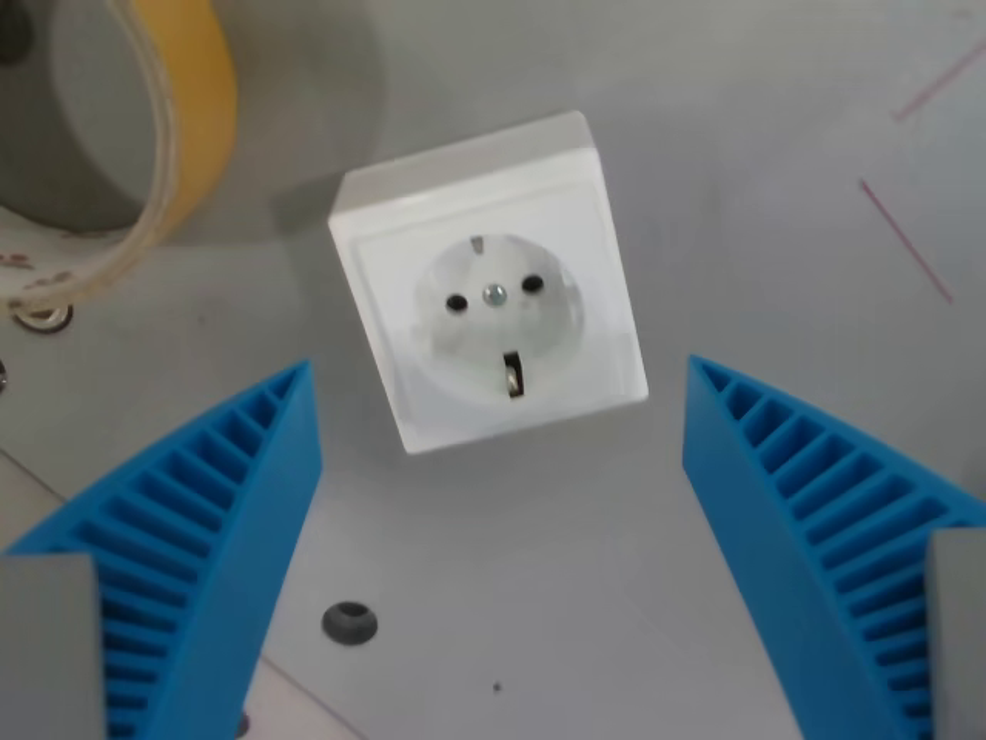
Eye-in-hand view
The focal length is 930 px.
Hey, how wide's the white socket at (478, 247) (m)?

Roughly 0.059 meters.

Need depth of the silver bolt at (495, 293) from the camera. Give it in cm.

Roughly 22.4 centimeters.

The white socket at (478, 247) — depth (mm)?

Roughly 208 millimeters.

